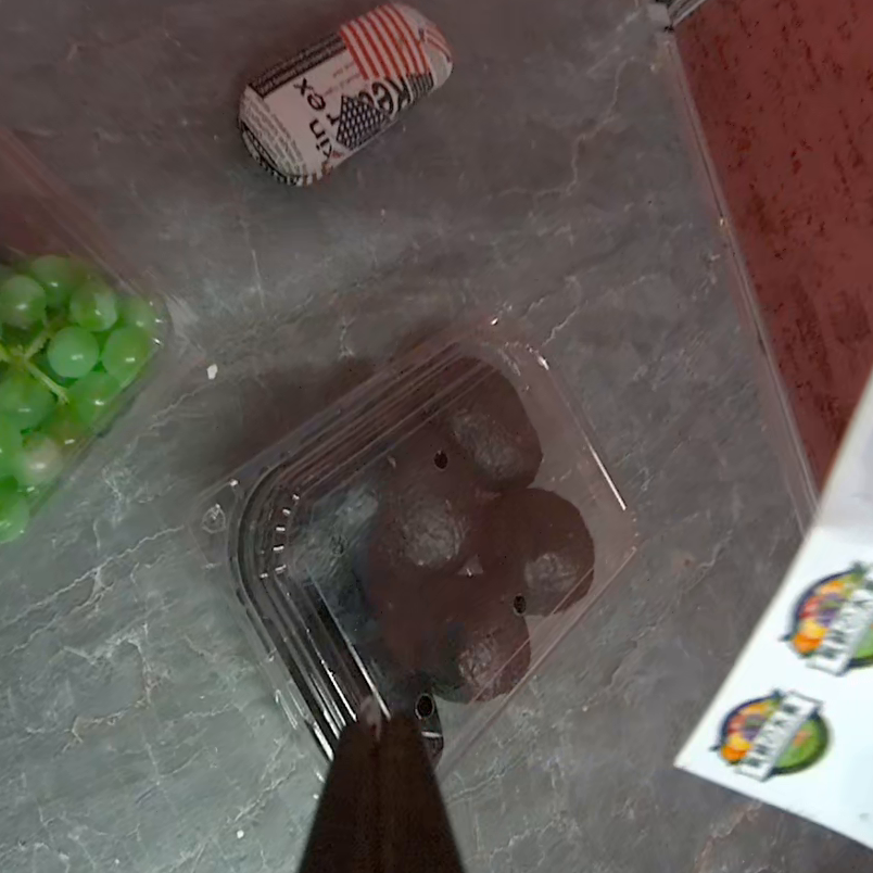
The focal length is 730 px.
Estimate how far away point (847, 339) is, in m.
0.634
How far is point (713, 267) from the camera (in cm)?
60.6
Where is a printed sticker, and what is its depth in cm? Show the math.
Pixel: (773, 735)
Edge pixels: (719, 751), (823, 722)
Apparent size = √((823 − 719)² + (751 − 722)²) = 108 px
True size ≈ 1.9 cm
Distance from the camera = focal length × true size ÷ apparent size = 730 × 1.9 ÷ 108 = 12.8 cm
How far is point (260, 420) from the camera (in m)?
0.385
